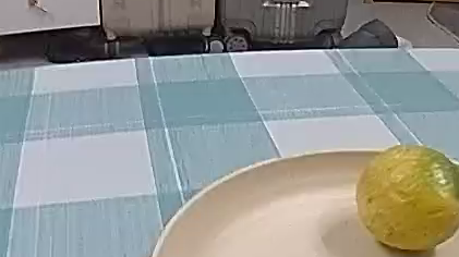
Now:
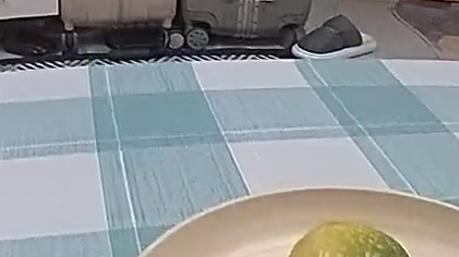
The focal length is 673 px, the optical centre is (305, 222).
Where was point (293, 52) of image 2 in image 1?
[327, 48]
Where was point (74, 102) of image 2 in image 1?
[122, 90]
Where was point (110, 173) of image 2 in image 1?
[157, 147]
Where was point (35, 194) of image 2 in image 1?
[90, 165]
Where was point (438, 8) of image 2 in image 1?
out of view
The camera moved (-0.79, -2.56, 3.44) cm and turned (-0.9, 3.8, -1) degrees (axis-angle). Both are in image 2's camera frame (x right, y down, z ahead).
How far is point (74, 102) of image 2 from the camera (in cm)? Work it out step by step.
In image 1: (122, 90)
Lens distortion: too large to triangulate
Estimated depth: about 39.9 cm
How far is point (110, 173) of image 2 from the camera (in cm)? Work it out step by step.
In image 1: (157, 147)
Lens distortion: too large to triangulate
Estimated depth: about 34.0 cm
